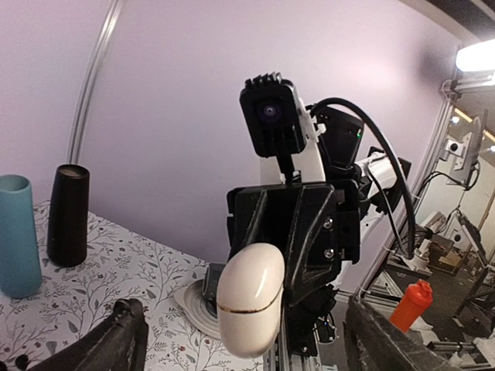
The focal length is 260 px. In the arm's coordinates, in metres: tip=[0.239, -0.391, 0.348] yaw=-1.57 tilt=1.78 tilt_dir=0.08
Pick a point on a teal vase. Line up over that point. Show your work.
Teal vase: pixel (19, 258)
Where the gripper would land: (245, 315)
Offset right in the image ≈ -0.312 m
Offset up in the image ≈ 0.197 m
Image right, in the arm's axes = (cos(yaw), sin(yaw)) = (cos(-1.57), sin(-1.57)) = (0.001, -1.000)
Image up, in the arm's axes = (-sin(yaw), cos(yaw)) = (1.000, 0.001)
Move = offset right · image right + offset up · image up = -0.312 · (0.001, -1.000) + 0.197 · (1.000, 0.001) = (0.197, 0.312) m
Target = tip + move = (0.239, -0.391) + (0.197, 0.312) = (0.436, -0.079) m
Length of the move = √(0.197² + 0.312²) = 0.369 m
Already lined up (within 0.02 m)? 0.369 ≥ 0.02, so no
